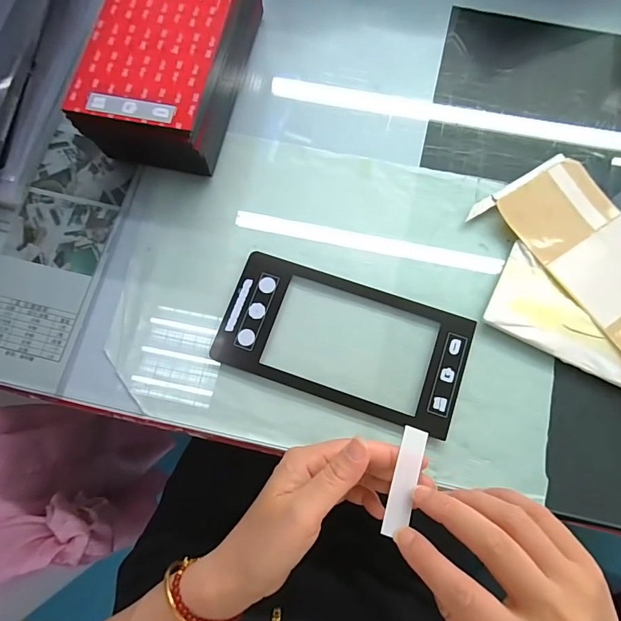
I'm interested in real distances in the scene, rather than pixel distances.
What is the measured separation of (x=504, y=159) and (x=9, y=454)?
646mm

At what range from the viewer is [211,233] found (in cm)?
37.0

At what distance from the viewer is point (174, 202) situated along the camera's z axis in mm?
379

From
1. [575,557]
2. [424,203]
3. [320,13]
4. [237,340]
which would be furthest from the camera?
[320,13]

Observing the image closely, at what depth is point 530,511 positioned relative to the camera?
0.222m

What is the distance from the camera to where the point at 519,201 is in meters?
0.355

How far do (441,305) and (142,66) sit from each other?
0.305 meters

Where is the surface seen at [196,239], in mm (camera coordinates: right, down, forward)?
(-102, -62, 369)

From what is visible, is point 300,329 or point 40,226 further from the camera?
point 40,226

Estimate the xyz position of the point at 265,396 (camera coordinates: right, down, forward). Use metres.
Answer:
(-0.036, 0.071, 0.328)

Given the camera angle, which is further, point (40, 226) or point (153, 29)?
point (40, 226)

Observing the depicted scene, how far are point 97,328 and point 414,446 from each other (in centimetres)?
27.3

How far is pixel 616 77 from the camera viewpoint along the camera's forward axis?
0.491 m

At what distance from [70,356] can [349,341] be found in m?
0.234

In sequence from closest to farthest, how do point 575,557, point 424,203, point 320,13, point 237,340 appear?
point 575,557 < point 237,340 < point 424,203 < point 320,13

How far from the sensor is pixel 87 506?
49.9 centimetres

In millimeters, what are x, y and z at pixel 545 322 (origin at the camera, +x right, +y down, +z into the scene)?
(188, 11, 321)

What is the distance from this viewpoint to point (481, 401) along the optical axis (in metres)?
0.320

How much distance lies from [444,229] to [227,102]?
0.230 m

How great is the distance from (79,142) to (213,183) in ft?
0.473

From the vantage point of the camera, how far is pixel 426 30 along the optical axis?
0.529 metres

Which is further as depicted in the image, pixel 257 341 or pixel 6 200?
pixel 6 200

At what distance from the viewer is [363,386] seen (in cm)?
32.4
